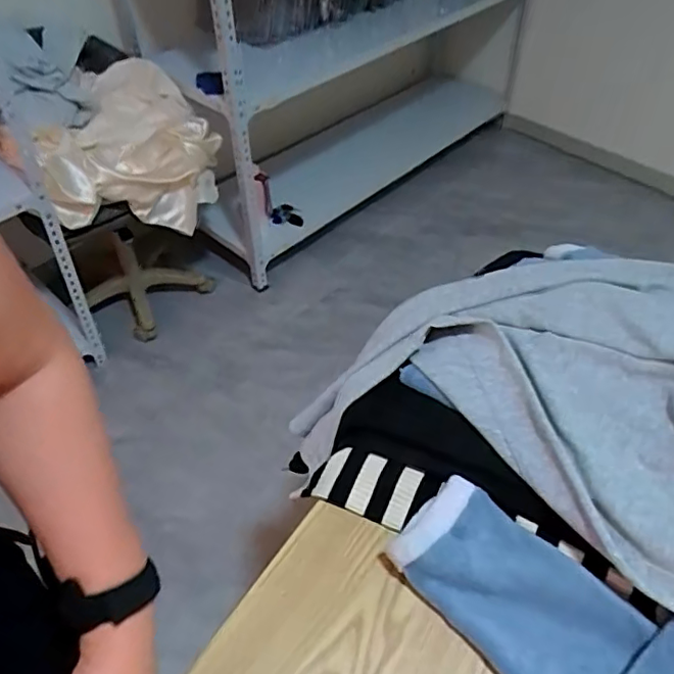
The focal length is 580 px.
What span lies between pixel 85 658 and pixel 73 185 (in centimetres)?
113.8

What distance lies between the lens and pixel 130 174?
136.2 centimetres

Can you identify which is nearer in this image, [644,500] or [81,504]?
[81,504]

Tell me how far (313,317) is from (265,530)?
0.694 metres

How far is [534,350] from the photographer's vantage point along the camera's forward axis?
1.981 ft

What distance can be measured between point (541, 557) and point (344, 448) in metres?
0.212

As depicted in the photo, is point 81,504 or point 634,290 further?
point 634,290

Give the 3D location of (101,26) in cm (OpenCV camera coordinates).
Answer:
(-60.7, -80.1, 148.8)

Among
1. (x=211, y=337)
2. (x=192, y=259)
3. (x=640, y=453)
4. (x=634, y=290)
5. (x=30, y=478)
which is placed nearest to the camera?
(x=30, y=478)

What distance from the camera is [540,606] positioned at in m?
0.491

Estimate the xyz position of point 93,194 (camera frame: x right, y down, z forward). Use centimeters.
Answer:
(-54.3, -31.8, 128.7)

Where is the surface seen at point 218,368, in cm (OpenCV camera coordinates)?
(-33.5, 8.8, 162.6)

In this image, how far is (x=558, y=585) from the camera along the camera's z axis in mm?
492

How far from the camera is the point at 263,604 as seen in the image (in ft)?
1.710

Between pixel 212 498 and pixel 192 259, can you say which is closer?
pixel 212 498

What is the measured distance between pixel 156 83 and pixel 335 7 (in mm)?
537

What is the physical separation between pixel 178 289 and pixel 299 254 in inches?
15.62

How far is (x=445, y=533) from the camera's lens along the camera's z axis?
0.525m

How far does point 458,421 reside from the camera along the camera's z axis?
57.8 cm

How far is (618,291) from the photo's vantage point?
63.6 cm

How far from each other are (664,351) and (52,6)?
5.317ft

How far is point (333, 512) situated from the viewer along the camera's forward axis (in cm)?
56.7

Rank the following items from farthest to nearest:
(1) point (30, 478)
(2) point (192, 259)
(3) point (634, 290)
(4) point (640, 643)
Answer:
(2) point (192, 259) > (3) point (634, 290) > (4) point (640, 643) > (1) point (30, 478)
